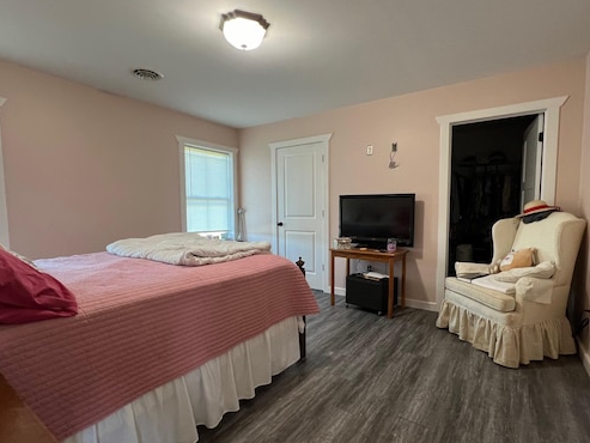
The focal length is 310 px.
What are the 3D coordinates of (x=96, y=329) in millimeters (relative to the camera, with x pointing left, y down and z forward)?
(764, 422, 1192)

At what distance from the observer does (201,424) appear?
1.62m

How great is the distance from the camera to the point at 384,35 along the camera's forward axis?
2.27 meters

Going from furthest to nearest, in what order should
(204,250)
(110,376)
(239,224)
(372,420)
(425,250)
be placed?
(239,224) → (425,250) → (204,250) → (372,420) → (110,376)

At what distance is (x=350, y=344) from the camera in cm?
259

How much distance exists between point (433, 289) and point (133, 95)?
12.9 ft

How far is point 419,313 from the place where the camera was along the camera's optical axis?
3313mm

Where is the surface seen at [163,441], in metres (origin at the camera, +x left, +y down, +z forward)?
(0.60, 1.01, 1.39)

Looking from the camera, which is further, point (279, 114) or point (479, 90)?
point (279, 114)

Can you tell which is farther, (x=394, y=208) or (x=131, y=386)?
(x=394, y=208)

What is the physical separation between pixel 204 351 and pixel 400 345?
5.65 feet

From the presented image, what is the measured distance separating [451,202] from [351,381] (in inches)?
98.9

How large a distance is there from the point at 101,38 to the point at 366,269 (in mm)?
3390

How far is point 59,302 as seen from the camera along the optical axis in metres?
1.15

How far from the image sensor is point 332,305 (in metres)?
3.63

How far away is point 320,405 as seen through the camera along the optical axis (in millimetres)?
1796

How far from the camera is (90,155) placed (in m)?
3.25

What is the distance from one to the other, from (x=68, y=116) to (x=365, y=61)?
2856 millimetres

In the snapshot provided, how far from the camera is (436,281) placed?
10.8 feet

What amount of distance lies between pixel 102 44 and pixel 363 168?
2760 mm

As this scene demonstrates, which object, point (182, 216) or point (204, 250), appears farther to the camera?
point (182, 216)

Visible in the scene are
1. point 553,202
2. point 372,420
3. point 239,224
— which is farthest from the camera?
point 239,224

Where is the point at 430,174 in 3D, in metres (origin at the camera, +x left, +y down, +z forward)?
(-1.48, -0.50, 3.32)
